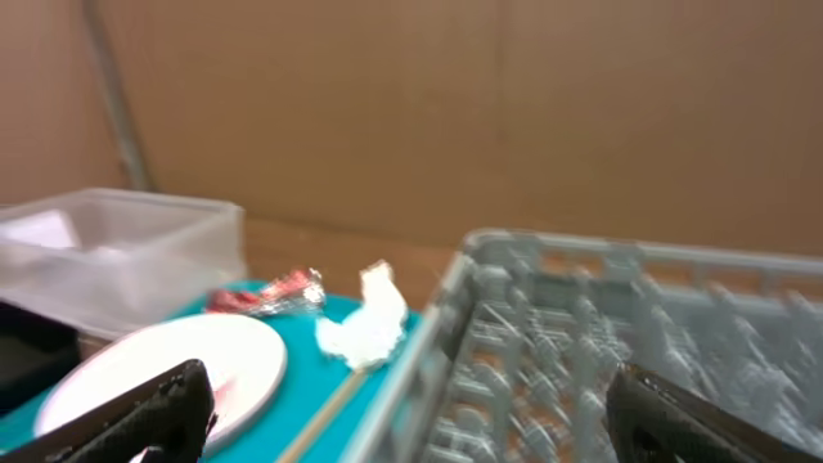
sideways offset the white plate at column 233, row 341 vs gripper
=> Left: 179 mm
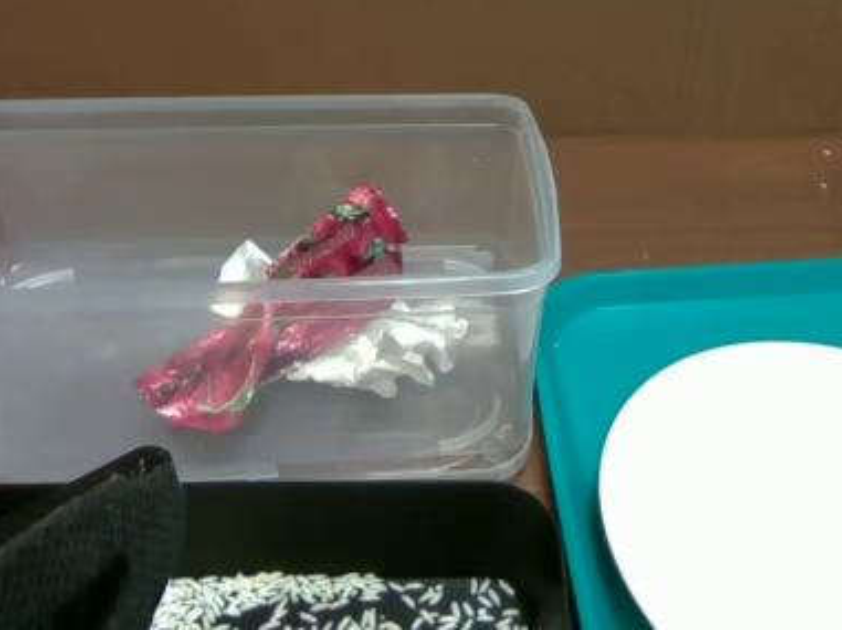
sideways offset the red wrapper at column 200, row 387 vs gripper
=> Left: 123 mm
